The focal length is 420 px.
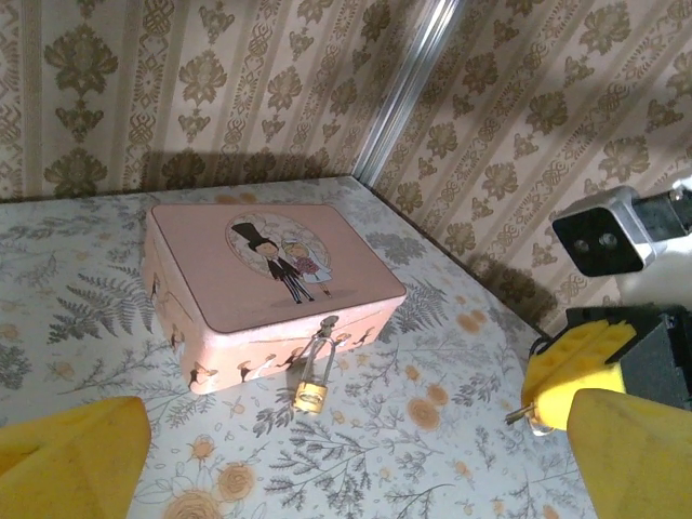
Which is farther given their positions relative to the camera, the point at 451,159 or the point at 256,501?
the point at 451,159

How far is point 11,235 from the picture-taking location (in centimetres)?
42.8

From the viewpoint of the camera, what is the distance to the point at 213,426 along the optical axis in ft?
1.19

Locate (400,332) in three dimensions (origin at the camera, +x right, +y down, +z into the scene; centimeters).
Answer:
(6.8, 9.7, 56.7)

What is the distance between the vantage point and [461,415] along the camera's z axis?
495 millimetres

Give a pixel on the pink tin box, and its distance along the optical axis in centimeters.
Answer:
(261, 264), 41.9 centimeters

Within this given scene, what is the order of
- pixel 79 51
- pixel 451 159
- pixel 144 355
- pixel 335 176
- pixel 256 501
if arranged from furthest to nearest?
1. pixel 335 176
2. pixel 451 159
3. pixel 79 51
4. pixel 144 355
5. pixel 256 501

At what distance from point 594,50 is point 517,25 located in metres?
0.13

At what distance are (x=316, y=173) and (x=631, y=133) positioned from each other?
539 millimetres

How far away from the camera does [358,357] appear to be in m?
0.50

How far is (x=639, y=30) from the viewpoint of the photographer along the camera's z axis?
601 millimetres

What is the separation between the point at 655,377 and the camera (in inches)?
7.26

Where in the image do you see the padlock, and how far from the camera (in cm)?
(313, 393), 40.6 cm

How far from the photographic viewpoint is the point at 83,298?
0.41 m

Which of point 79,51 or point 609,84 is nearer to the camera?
point 79,51

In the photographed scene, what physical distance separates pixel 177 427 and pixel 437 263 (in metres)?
0.53

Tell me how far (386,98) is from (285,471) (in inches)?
28.05

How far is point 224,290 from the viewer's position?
0.37m

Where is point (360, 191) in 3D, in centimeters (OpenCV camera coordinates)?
(2.2, -14.0, 86.8)
